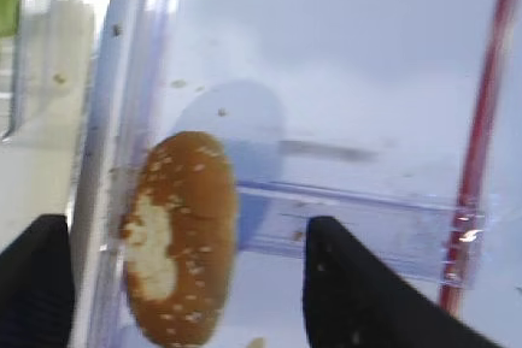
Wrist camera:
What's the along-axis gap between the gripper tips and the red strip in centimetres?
16cm forward.
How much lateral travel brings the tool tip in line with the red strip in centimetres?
Something like 14cm right.
